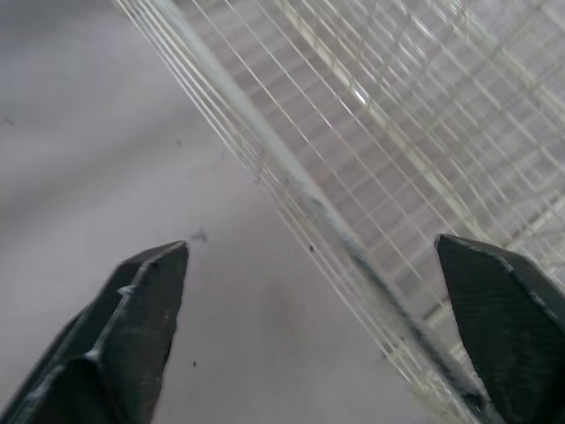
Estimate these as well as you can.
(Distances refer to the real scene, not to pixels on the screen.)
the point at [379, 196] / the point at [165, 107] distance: 4.8 inches.
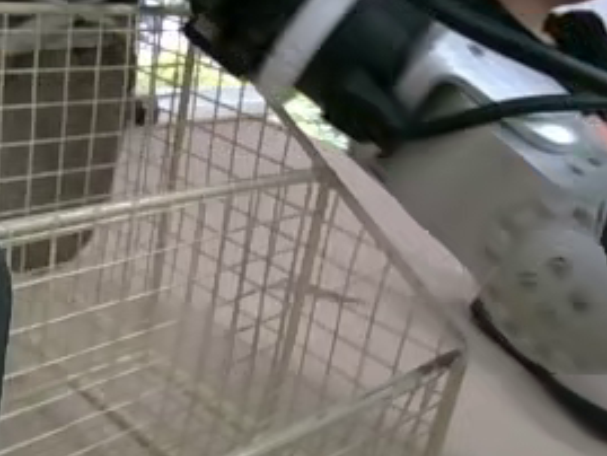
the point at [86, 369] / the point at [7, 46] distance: 7.4 inches.
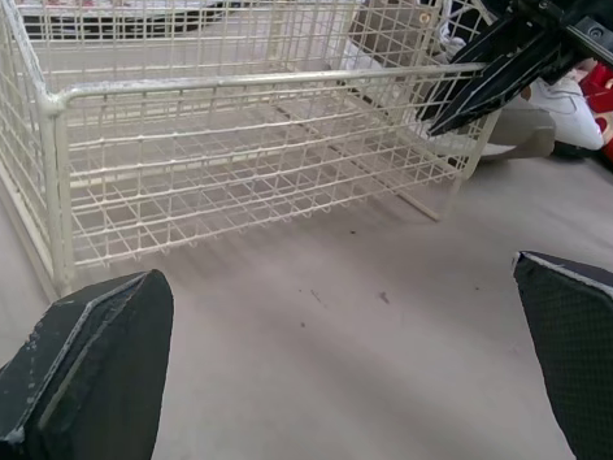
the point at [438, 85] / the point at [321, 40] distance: 8.1 inches.
